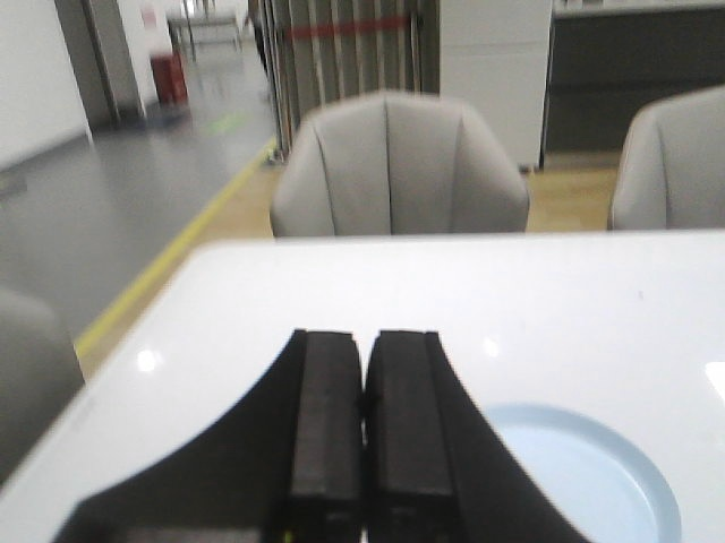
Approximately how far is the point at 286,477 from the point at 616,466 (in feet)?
1.544

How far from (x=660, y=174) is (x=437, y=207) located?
15.82 inches

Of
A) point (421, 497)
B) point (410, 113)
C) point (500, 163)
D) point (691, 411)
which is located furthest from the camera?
point (410, 113)

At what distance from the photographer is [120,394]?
1.912 ft

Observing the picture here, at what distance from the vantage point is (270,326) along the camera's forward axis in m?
0.679

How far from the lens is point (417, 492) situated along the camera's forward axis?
0.235ft

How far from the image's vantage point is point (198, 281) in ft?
2.594

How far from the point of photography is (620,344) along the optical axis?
60.8cm

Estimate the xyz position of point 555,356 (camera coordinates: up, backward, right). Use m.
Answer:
(-0.118, -0.595, 0.205)

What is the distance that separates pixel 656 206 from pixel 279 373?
1.018m

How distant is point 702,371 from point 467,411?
1.902 feet

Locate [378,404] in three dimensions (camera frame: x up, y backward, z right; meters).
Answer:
(-0.026, -0.091, 0.003)

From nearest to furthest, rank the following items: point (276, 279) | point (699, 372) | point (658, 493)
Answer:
point (658, 493) → point (699, 372) → point (276, 279)

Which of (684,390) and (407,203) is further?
(407,203)

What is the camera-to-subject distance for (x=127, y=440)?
52.3 cm

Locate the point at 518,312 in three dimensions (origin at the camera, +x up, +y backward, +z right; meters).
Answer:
(-0.081, -0.674, 0.188)

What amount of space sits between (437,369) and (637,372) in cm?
54.2

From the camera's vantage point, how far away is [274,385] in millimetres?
94

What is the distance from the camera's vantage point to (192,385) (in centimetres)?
58.9

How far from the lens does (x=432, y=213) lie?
1143mm

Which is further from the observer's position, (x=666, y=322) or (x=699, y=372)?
(x=666, y=322)

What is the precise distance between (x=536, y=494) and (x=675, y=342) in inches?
24.51

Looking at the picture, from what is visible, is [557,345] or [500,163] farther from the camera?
[500,163]
